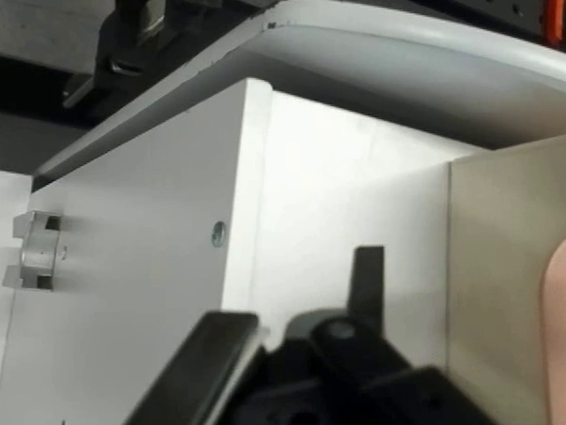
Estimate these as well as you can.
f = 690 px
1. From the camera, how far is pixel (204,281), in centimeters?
21.6 cm
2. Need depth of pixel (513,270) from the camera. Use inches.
8.5 in
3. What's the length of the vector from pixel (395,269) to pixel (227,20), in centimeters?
19.3 cm
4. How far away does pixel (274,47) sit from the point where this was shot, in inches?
9.1 in
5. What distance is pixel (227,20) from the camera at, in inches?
14.6 in
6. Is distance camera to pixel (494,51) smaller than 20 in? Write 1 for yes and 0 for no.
1
